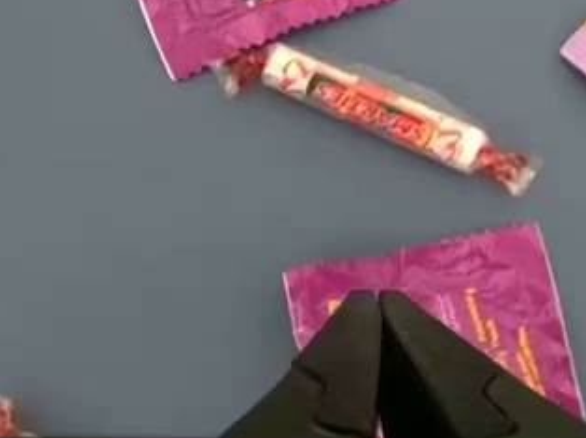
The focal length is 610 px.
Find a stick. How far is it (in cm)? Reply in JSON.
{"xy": [368, 92], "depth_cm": 16.4}
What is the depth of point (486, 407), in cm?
6.5
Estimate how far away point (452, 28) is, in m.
0.177
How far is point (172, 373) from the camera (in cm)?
16.5
